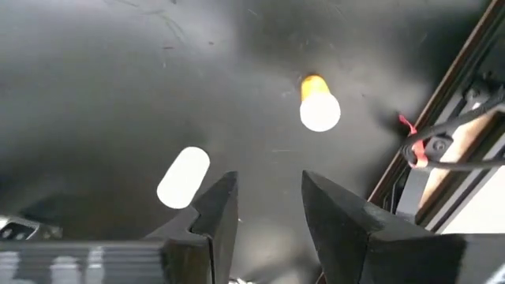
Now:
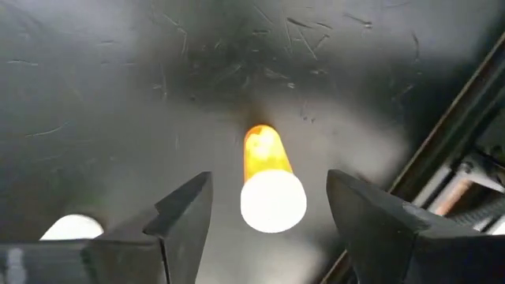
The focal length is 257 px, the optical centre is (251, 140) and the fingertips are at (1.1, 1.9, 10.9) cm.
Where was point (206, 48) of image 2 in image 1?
[274, 26]
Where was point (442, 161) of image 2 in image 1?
[454, 90]
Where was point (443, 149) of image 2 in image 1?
[456, 82]
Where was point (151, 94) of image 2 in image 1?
[241, 64]
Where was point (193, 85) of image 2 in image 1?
[267, 53]
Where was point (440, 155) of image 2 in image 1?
[454, 86]
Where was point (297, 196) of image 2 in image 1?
[333, 107]
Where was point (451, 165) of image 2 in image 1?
[462, 93]
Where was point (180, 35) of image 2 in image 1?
[258, 20]
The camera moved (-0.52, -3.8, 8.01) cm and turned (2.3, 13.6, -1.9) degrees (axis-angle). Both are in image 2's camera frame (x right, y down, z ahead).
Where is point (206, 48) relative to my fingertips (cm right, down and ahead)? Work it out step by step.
In image 1: (274, 26)
Lens distortion: small
Without the rotation = (274, 26) rotated by (-2.3, -13.6, 1.9) degrees = (216, 37)
Shift in y = 37 - 48 = -11 px
Pixels from centre = 37 - 140 = -103 px
Depth = (focal length · move down - pixels from centre · move ahead) / shift = (257 · (-3.8) - (-103) · 8.01) / (-11) = (-976.6 - (-825.03)) / (-11) = -151.57 / (-11) = 13.8 cm
Right of the camera = (x - centre x) · depth / focal length = (206 - 251) · 13.8 / 257 = -2.4 cm
Down from the camera = (y - centre y) · depth / focal length = (48 - 140) · 13.8 / 257 = -4.9 cm
Offset = (right, down, depth) - fingertips = (-2.4, -4.9, 13.8) - (1.1, 1.9, 10.9) = (-3.5, -6.8, 2.9) cm
Would closing now pinch that exact spot? no
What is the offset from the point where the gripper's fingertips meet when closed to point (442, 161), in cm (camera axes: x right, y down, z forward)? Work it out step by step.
In image 1: (454, 90)
Lens distortion: small
Without the rotation = (454, 90) rotated by (-2.3, -13.6, 1.9) degrees = (370, 112)
Shift in x = 370 - 442 = -72 px
Pixels from centre = 370 - 251 = 119 px
Depth = (focal length · move right - pixels from centre · move ahead) / shift = (257 · (-0.52) - 119 · 8.01) / (-72) = (-133.64 - 953.19) / (-72) = -1086.83 / (-72) = 15.1 cm
Right of the camera ≈ 11.4 cm
Down from the camera ≈ 1.3 cm
Offset = (right, down, depth) - fingertips = (11.4, 1.3, 15.1) - (1.1, 1.9, 10.9) = (10.3, -0.6, 4.2) cm
Would closing now pinch that exact spot? no
